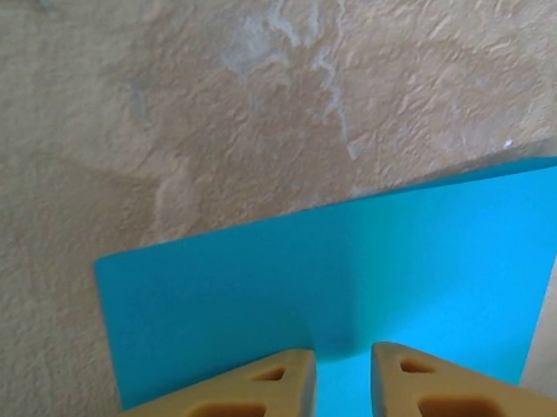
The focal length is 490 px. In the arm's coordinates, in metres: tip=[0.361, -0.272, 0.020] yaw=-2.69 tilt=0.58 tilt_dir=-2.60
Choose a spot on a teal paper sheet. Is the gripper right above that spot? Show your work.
Teal paper sheet: at (435, 267)
Where the gripper would land: (337, 364)
Error right in the picture ≈ 0.021 m
Error up in the picture ≈ 0.015 m
Picture right, in the arm's axes = (cos(yaw), sin(yaw)) = (cos(-2.69), sin(-2.69)) = (-0.900, -0.436)
Picture up, in the arm's axes = (-sin(yaw), cos(yaw)) = (0.436, -0.900)
Move = error right × picture right + error up × picture up = 0.021 × (-0.900, -0.436) + 0.015 × (0.436, -0.900) = (-0.012, -0.023) m
Goal = tip + move = (0.361, -0.272) + (-0.012, -0.023) = (0.349, -0.295) m
Length of the move = √((-0.012)² + (-0.023)²) = 0.026 m
Lined up (within 0.02 m)? 0.026 ≥ 0.02, so no
